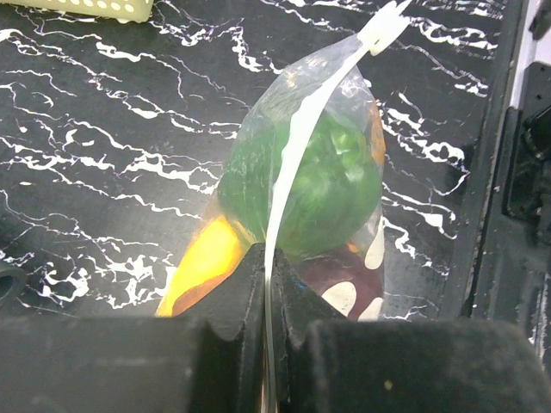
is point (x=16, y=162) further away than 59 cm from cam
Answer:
No
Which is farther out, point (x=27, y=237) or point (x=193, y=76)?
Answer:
The more distant is point (x=193, y=76).
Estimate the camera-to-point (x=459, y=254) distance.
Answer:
36.5 cm.
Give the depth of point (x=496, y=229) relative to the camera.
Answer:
About 37.5 cm.
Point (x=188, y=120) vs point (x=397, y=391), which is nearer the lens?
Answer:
The closer one is point (x=397, y=391).
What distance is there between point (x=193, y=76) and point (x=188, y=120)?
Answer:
It comes to 5.5 cm.
